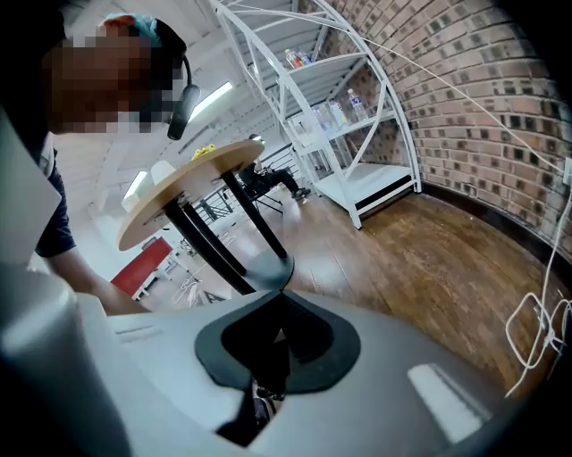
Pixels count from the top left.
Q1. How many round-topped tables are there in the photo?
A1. There is one round-topped table.

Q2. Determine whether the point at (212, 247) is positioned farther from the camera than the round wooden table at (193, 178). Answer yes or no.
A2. yes

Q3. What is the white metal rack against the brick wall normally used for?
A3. It is used for storing or displaying things on its shelves.

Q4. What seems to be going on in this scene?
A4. Someone wearing a head-mounted device is leaning in close to the camera and reaching down, perhaps to set up or handle the equipment.

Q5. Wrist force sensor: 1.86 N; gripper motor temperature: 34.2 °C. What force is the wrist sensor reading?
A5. 1.86 N

